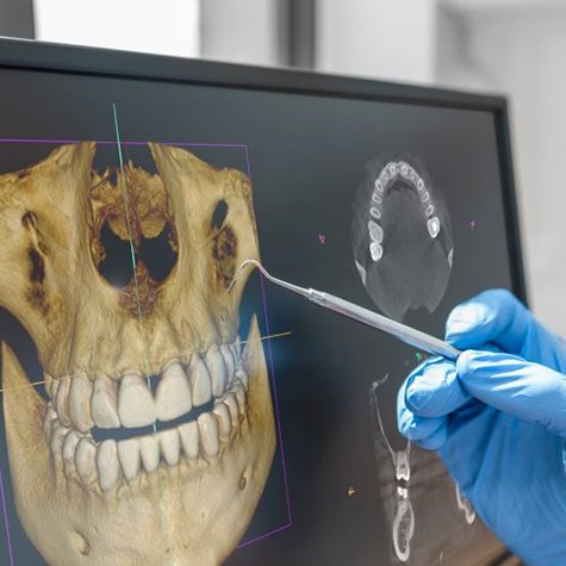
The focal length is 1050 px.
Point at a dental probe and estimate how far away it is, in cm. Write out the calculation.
Pixel: (361, 315)
Edge pixels: (240, 267), (459, 353)
Apparent span = sqrt((459 - 240)**2 + (353 - 267)**2) = 235 px
Actual span ~ 9.5 cm
Distance from the camera = focal length * actual span / apparent span = 1050 * 9.5 / 235 = 42.4 cm
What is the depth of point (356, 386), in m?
0.465
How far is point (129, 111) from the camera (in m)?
0.391
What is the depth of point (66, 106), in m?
0.373
